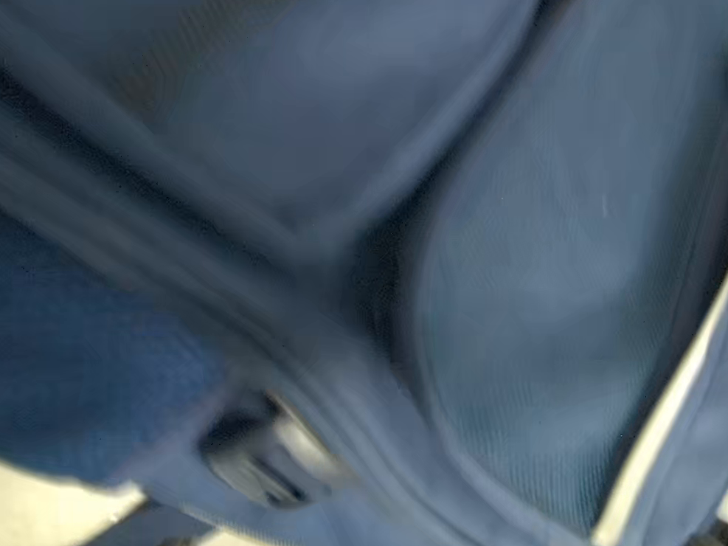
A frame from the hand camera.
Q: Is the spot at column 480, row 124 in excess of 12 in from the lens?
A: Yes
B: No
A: B: No
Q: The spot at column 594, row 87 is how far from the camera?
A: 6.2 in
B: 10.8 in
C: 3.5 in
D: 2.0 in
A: A: 6.2 in
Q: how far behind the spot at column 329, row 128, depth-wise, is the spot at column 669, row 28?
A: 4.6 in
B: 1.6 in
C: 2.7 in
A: C: 2.7 in
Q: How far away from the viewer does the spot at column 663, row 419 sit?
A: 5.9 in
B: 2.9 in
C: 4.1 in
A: A: 5.9 in
